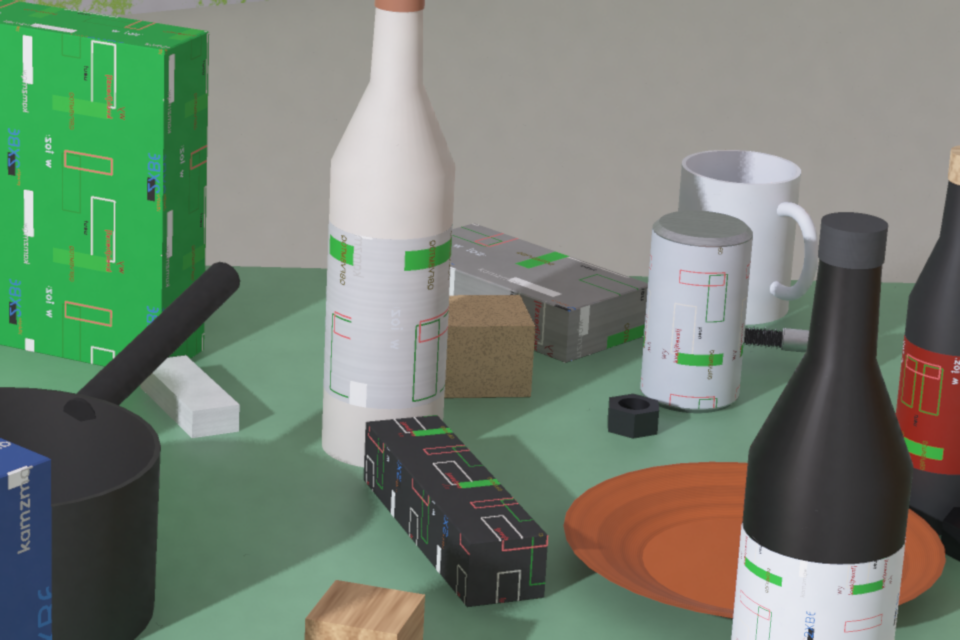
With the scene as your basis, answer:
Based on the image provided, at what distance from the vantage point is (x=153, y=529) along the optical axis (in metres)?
1.478

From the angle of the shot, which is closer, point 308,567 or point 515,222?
point 308,567

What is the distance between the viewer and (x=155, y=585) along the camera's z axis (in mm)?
1538

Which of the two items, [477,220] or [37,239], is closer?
[37,239]

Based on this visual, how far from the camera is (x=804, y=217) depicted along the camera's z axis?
1.949 m

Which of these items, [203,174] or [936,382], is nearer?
[936,382]

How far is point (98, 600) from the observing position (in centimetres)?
143.9

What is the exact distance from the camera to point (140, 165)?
70.40 inches

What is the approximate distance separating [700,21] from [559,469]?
3.751 metres

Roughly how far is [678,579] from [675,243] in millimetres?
291

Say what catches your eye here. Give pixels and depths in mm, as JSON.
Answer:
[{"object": "box", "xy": [455, 511], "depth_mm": 1556}, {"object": "bottle", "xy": [388, 246], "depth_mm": 1659}]

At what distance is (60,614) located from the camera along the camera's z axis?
142.7cm

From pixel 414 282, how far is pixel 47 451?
0.828 ft

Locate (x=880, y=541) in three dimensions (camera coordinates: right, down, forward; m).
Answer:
(0.182, 0.101, 1.255)

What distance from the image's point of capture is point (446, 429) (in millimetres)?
1670

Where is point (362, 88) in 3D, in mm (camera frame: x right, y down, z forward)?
(-205, -403, 4806)

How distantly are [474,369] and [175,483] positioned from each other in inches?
9.56

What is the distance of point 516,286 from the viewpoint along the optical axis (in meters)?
1.924
